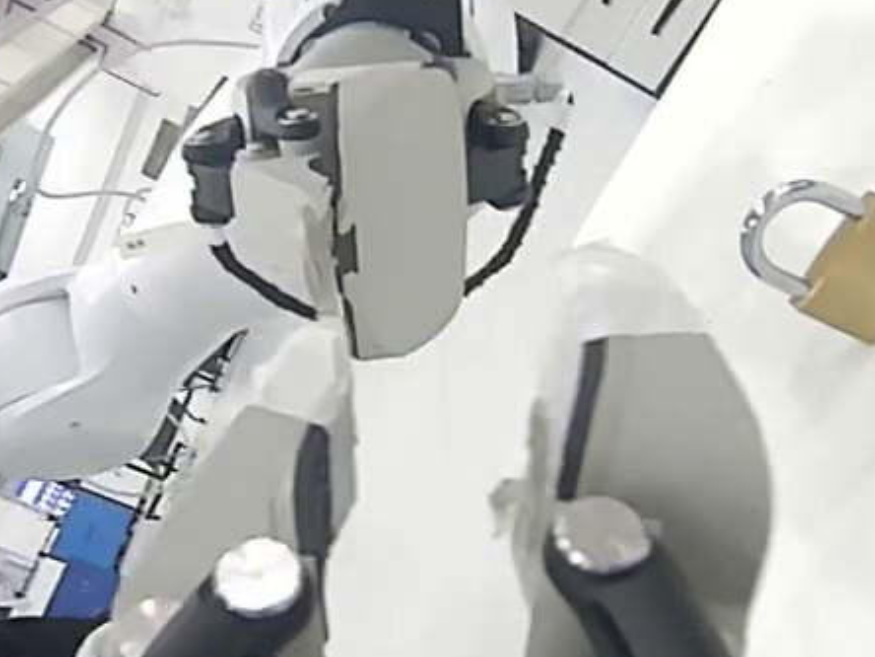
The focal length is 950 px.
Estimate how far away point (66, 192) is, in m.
6.073
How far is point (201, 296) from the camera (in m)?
0.479
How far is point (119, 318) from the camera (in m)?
0.497
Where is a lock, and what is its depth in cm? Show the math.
Position in the image: (858, 259)
Opposite edges: (804, 315), (870, 191)
Size in pixels = sqrt((870 - 804)^2 + (315 - 191)^2) = 140 px
Physical size ≈ 4.5 cm
Distance from the camera = focal length * physical size / size in pixels = 950 * 4.5 / 140 = 30.5 cm
